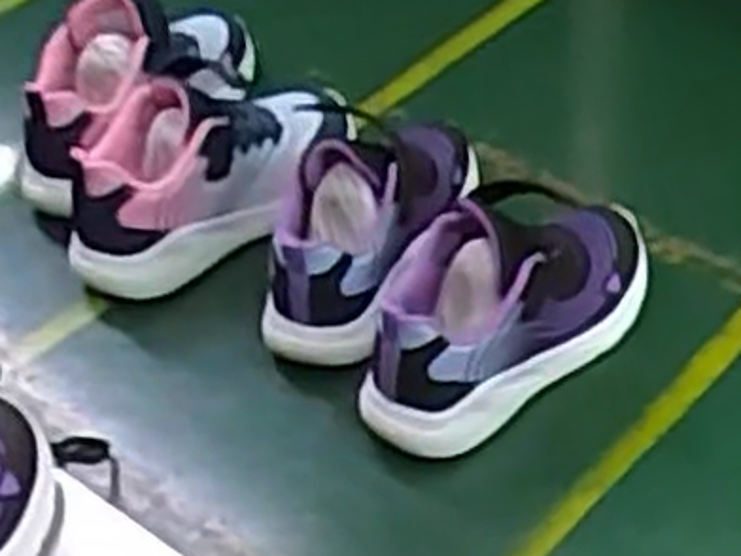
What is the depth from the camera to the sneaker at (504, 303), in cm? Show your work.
Opposite edges: (357, 413), (630, 212)
Actual size across the view ≈ 20.3 cm
Size in pixels = √((630 - 357)² + (413 - 212)²) = 339 px
Focal length ≈ 1310 px
Distance from the camera = focal length × actual size / size in pixels = 1310 × 20.3 / 339 = 78.4 cm
